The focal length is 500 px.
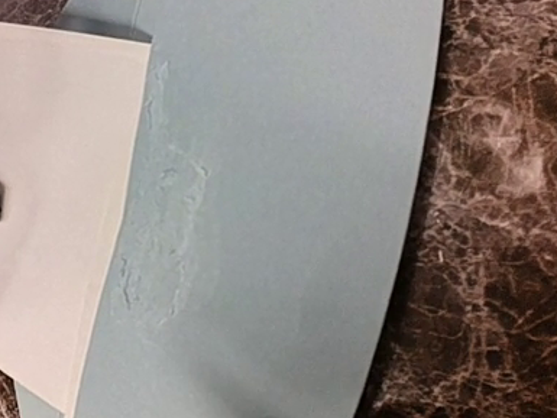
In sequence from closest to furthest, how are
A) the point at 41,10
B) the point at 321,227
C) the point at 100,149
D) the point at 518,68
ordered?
the point at 518,68 → the point at 321,227 → the point at 100,149 → the point at 41,10

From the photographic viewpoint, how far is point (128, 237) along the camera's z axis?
14.6cm

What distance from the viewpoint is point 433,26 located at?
0.10m

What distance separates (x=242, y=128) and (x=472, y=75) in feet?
0.19

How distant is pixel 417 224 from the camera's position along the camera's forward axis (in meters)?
0.10

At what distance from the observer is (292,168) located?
0.12 metres

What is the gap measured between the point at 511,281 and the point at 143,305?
99mm

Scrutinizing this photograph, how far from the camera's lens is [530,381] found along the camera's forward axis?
0.08m

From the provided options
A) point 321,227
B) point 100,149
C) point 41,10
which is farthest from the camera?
point 41,10

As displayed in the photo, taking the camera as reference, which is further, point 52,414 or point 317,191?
point 52,414

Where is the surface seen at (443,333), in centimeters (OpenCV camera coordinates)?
(3.3, 2.4, 9.3)

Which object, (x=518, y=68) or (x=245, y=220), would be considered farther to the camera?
(x=245, y=220)

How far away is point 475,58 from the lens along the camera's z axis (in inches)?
3.73

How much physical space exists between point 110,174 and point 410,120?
9.6 cm

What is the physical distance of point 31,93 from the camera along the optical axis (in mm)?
156

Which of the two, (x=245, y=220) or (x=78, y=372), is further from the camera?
(x=78, y=372)

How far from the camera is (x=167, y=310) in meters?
0.13

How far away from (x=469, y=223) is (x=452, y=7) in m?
0.05

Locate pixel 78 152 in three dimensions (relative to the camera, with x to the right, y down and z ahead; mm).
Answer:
(-66, -19, 155)

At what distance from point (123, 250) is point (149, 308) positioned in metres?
0.02

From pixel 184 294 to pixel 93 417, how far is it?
0.06m

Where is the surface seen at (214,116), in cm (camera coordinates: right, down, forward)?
(-1.7, -2.5, 13.1)

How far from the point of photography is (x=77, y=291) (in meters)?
0.16
